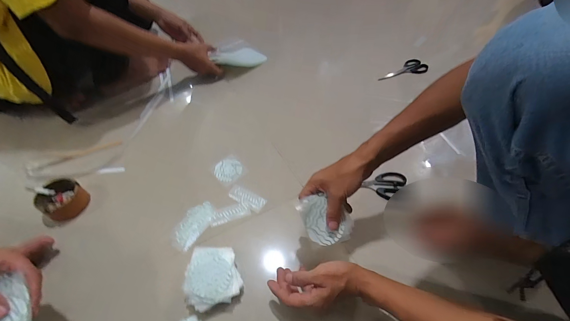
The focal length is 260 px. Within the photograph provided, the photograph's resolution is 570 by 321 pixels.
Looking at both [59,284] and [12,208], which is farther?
[12,208]

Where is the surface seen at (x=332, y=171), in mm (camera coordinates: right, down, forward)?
(81, 19, 444)

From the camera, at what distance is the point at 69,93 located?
768 mm

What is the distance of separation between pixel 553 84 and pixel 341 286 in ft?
1.114

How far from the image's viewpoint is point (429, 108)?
0.405m

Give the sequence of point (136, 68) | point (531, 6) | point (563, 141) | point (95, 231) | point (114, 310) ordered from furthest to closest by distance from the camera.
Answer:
point (531, 6) > point (136, 68) > point (95, 231) > point (114, 310) > point (563, 141)

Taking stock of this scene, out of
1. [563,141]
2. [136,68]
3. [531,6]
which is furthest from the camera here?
[531,6]

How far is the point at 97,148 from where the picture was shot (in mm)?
695

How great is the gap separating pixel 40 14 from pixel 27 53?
11.8 cm

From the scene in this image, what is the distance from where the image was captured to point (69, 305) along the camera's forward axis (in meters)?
0.471

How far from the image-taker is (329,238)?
45.9 cm

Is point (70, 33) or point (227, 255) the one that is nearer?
point (227, 255)

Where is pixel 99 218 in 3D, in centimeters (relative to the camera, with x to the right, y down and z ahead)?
(-40.1, 12.5, 56.9)

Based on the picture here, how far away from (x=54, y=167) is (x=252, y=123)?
1.960ft

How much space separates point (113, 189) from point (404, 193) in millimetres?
693

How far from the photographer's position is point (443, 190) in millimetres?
619

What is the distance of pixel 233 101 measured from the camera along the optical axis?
94.5cm

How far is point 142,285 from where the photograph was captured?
0.499m

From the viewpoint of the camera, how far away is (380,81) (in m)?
0.913

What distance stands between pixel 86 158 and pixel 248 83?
0.536 meters

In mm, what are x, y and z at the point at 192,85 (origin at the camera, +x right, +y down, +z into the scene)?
(-297, -240, 844)

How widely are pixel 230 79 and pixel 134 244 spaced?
0.589 metres

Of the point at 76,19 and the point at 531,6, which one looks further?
the point at 531,6
